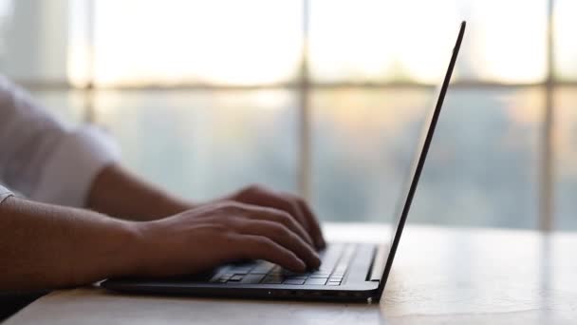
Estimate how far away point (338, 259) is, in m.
0.67
